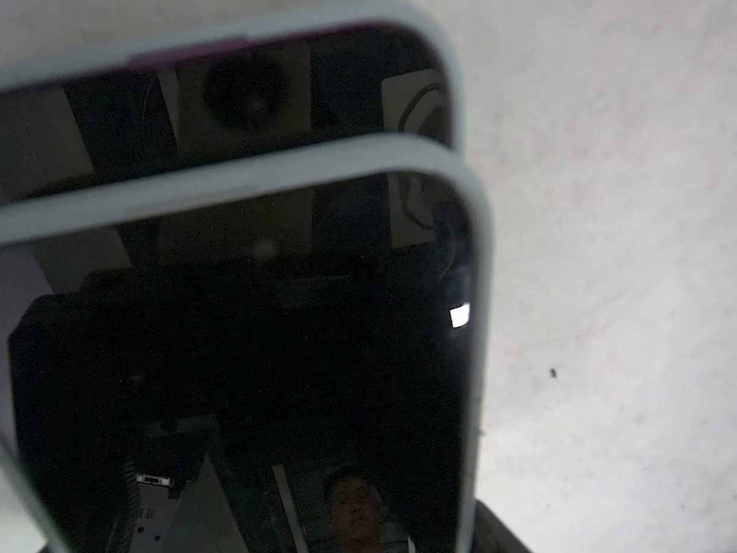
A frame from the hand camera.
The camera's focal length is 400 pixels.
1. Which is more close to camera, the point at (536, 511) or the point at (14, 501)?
The point at (14, 501)
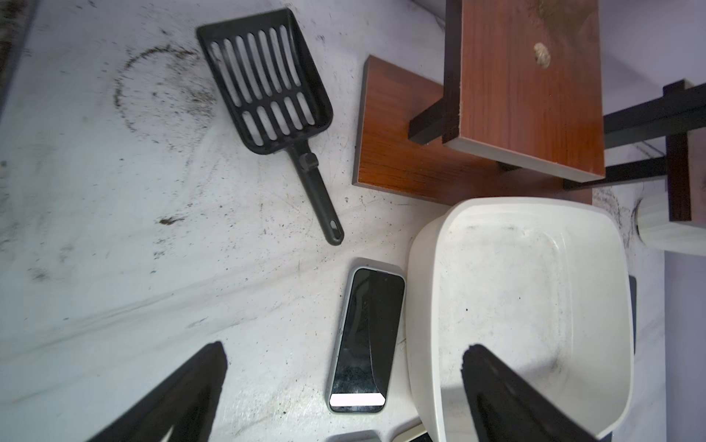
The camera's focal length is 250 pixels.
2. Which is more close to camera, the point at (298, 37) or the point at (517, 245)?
The point at (298, 37)
